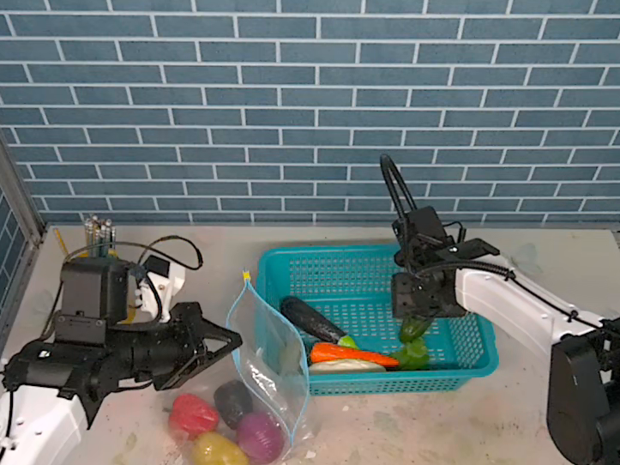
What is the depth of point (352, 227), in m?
1.244
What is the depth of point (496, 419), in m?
0.977
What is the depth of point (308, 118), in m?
1.079
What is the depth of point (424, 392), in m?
0.986
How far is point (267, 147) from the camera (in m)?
1.126
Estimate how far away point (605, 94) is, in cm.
104.9
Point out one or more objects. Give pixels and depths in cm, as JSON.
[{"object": "purple toy onion", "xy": [261, 440], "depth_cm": 86.8}, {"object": "dark toy avocado", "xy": [231, 400], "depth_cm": 93.4}, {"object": "red toy pepper", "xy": [189, 415], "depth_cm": 92.4}, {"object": "yellow toy potato", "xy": [216, 456], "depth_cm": 87.7}]
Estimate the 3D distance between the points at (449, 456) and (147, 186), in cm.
73.0
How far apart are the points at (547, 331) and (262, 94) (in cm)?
63.5
